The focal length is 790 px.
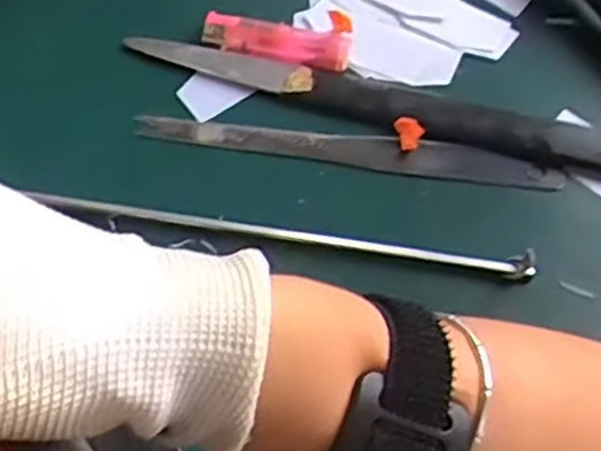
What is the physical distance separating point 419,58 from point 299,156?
8.5 centimetres

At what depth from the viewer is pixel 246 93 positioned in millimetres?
404

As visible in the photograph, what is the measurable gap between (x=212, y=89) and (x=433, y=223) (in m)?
0.131

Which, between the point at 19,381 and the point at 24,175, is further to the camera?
the point at 24,175

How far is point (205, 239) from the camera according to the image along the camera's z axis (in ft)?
1.206

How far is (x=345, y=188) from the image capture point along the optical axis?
1.268 feet

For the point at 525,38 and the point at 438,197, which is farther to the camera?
the point at 525,38

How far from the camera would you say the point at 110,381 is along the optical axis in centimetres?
16.9

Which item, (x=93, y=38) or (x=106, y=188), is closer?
(x=106, y=188)

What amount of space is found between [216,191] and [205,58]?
3.00 inches

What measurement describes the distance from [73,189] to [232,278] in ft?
0.723

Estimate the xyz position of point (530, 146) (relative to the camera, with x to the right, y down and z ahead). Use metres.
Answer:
(0.112, -0.038, 0.390)

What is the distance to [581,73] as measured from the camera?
0.422 meters

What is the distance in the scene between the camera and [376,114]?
0.397 meters

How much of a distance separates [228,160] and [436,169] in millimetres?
102

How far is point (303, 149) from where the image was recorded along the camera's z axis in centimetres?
39.3

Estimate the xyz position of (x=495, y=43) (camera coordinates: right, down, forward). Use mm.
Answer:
(103, -96, 421)

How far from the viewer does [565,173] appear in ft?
1.269

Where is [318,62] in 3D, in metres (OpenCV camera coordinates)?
(0.009, -0.084, 0.410)

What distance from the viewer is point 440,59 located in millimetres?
416

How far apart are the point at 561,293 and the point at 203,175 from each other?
17.6 centimetres

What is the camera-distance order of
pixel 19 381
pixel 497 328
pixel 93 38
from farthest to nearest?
pixel 93 38 > pixel 497 328 > pixel 19 381

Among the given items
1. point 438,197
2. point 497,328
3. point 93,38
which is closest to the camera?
point 497,328
